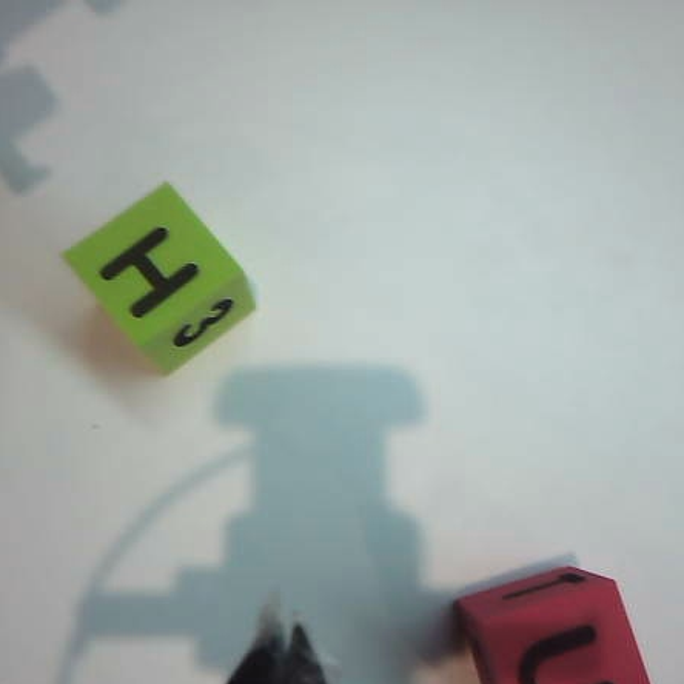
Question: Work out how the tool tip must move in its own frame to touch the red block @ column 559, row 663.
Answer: The gripper should go 0.079 metres right, 0.131 metres down and 0.093 metres forward.

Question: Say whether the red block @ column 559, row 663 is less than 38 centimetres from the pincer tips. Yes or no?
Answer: Yes.

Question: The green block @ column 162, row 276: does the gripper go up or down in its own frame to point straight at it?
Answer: It's down in the gripper's frame.

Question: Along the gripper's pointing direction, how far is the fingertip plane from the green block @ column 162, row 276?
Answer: Close to 0.189 metres.

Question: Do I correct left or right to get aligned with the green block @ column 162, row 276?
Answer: For the green block @ column 162, row 276, it's left.

